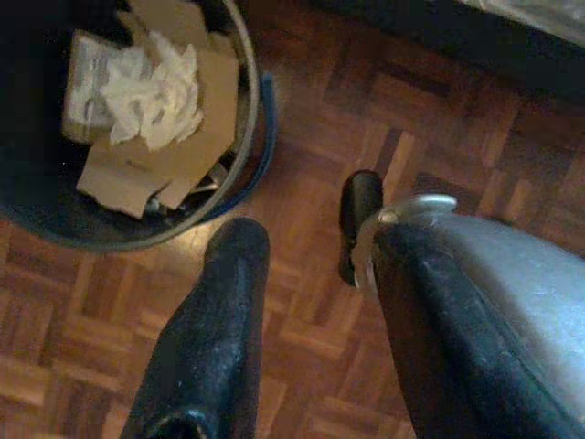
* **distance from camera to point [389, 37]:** 60 centimeters
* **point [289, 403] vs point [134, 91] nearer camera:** Point [134, 91]
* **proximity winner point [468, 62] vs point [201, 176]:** Point [201, 176]
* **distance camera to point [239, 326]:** 6 centimeters
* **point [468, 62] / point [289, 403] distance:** 69 centimeters
